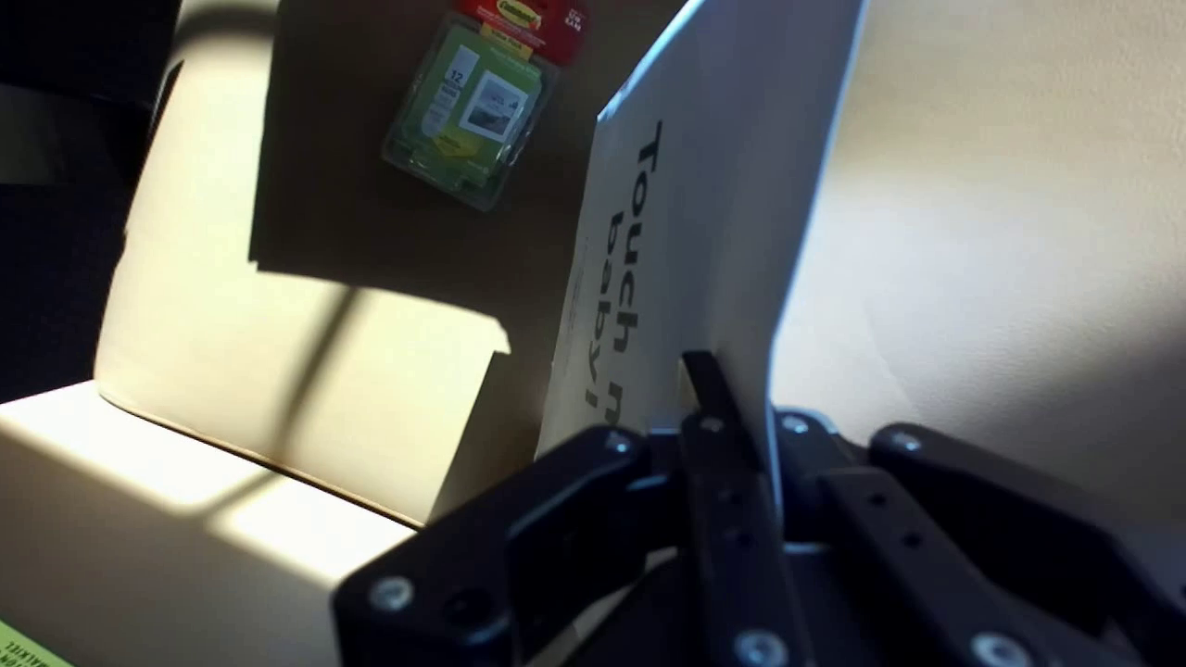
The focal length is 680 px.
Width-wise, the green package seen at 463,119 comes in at 9.2 centimetres.
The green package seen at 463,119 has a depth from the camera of 53.1 centimetres.
